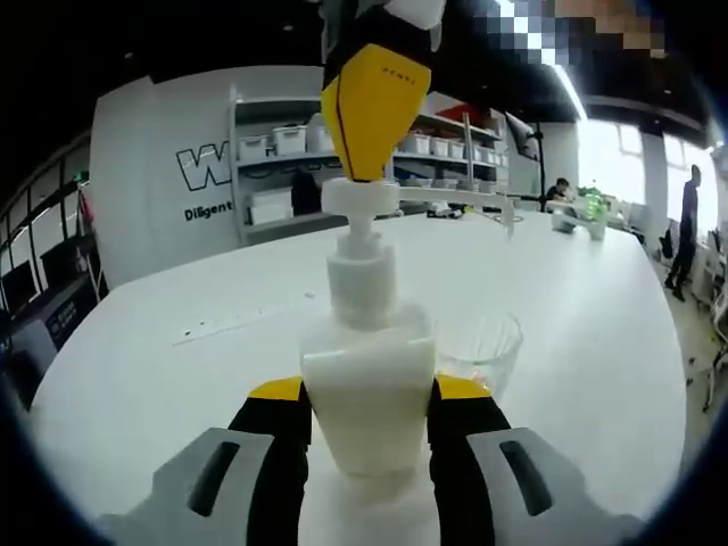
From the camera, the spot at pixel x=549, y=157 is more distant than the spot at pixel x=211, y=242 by 1855 millimeters.
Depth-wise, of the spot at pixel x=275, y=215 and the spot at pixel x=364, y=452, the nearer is the spot at pixel x=364, y=452.
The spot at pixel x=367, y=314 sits 96 millimeters from the camera.
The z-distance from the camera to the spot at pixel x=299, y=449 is 66 millimeters.
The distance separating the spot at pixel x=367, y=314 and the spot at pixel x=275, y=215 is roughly 2182 millimeters.
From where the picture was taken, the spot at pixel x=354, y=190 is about 91 millimeters away.
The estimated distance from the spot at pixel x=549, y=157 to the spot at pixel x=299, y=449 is 6414 millimeters.
